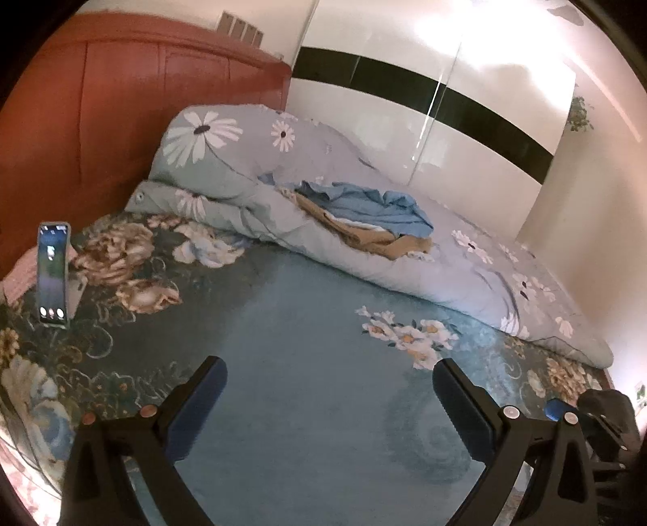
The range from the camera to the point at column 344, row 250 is 0.538 meters.
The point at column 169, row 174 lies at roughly 0.510 meters from the camera.
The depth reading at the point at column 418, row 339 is 0.452 meters.
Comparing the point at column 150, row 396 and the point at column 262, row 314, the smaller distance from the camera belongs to the point at column 150, row 396.
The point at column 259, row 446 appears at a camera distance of 0.234 meters.
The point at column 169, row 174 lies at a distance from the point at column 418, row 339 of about 0.717 meters.
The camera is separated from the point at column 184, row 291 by 0.385 meters.
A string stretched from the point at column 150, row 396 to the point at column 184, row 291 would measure 0.205 meters.
